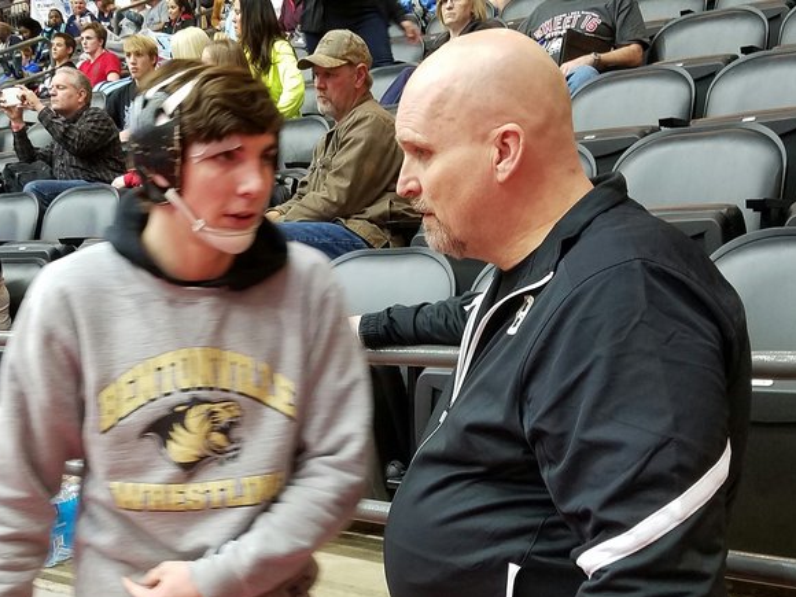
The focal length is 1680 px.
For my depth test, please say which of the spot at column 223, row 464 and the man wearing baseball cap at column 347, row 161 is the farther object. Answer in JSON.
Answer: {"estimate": "man wearing baseball cap at column 347, row 161"}
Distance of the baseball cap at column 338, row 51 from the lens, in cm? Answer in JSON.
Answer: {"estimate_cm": 466.5}
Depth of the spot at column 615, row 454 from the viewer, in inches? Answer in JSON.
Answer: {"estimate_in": 91.9}
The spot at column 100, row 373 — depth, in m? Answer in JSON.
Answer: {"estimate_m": 2.546}
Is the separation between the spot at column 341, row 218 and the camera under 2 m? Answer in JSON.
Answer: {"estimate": false}
